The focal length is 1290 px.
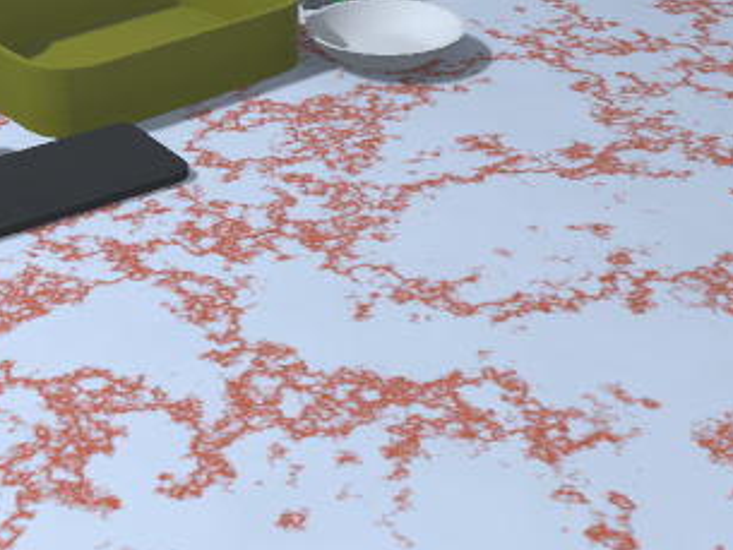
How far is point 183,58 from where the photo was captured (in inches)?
30.76

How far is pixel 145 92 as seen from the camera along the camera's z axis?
77.1cm

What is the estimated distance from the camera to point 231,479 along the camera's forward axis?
0.498 metres

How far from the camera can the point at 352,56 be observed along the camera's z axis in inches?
32.43

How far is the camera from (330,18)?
0.887 meters

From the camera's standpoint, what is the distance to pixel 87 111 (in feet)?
2.456

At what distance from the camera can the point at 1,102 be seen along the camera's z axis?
30.63 inches
